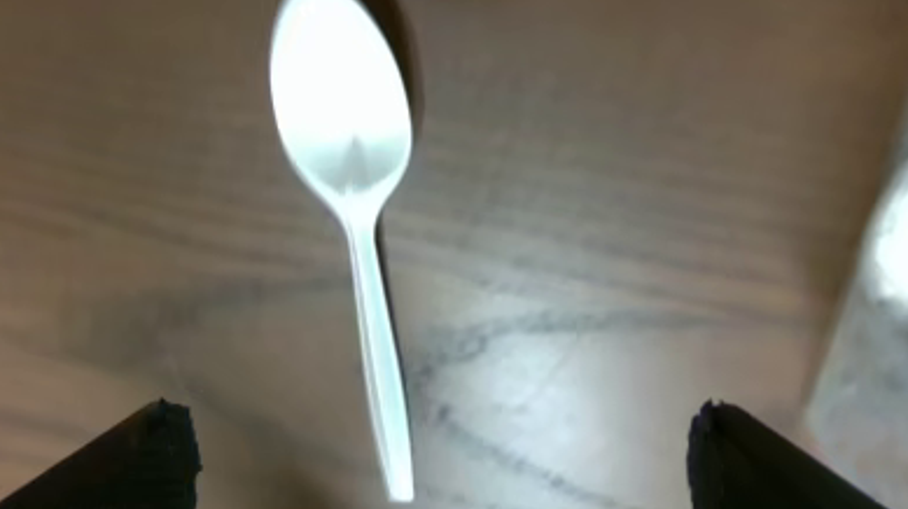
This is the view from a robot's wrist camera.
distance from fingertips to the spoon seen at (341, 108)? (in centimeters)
12.8
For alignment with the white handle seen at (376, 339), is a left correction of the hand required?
Yes
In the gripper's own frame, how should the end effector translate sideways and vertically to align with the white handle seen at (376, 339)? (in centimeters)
left: 1.7, down: 7.6
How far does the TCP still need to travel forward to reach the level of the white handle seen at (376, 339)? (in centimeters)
11.7
